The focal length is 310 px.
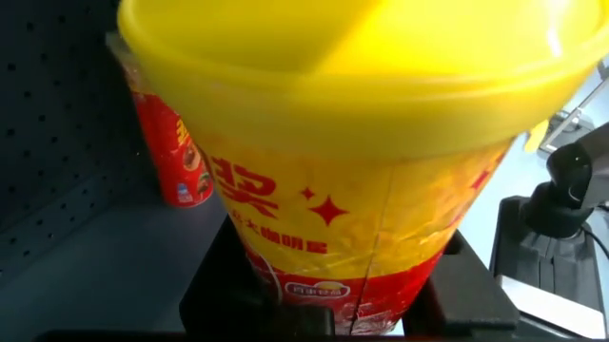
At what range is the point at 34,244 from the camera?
28.5cm

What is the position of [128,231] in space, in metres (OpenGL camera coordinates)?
(-0.190, -0.062, -0.338)

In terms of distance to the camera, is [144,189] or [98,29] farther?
[144,189]

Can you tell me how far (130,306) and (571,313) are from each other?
0.440m

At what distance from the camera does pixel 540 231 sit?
1.265 ft

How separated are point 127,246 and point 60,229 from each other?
63mm

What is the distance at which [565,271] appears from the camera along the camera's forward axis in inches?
14.02

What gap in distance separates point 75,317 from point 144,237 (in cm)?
9.0

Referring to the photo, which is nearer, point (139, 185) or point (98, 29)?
point (98, 29)

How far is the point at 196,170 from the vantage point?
1.044 feet

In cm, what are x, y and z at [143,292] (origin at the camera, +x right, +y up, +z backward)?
(-15.5, -11.3, -29.9)

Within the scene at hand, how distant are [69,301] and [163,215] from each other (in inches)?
4.58

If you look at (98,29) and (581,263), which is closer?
(98,29)

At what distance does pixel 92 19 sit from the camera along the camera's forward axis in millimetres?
257

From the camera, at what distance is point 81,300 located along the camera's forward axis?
0.282 meters

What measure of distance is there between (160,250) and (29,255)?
11.0 centimetres

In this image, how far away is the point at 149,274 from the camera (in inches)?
12.28

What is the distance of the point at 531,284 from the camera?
0.346 metres

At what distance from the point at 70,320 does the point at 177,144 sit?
17.9 cm

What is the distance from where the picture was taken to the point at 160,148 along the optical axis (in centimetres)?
27.6

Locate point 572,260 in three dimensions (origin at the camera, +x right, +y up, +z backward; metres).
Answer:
(0.314, -0.101, -0.365)
